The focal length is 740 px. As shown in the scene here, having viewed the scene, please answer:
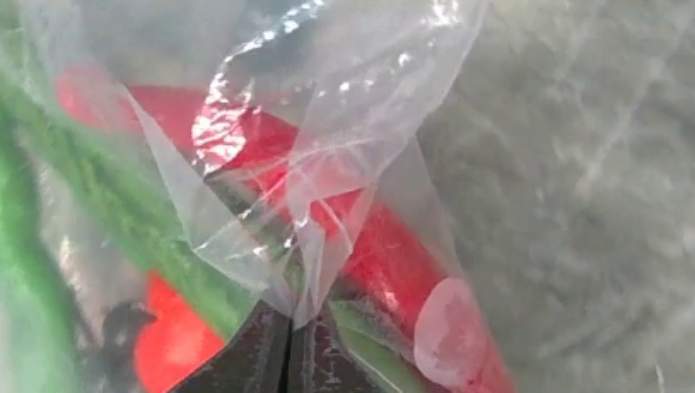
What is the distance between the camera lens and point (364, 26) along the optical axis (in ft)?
0.696

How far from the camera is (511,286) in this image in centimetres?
24.6

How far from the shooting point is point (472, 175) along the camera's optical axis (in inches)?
9.33

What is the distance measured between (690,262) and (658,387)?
46 millimetres

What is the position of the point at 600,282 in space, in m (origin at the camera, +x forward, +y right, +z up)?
(0.238, 0.081, -0.028)

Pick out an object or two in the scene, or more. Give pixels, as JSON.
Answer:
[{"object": "long green pepper", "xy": [12, 248]}, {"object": "clear zip-top bag", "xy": [173, 62]}]

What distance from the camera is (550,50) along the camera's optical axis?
0.719 feet

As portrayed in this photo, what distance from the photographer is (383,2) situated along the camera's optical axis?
21.2 cm

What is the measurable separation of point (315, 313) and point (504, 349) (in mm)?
147

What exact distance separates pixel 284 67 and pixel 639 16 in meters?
0.101

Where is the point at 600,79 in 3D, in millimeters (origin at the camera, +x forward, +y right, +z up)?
(218, 74, 34)

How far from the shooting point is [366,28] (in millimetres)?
212

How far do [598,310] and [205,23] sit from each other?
15.3 centimetres

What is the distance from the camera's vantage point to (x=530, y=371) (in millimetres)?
254

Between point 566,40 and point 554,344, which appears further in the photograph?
point 554,344

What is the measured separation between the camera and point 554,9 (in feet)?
0.707
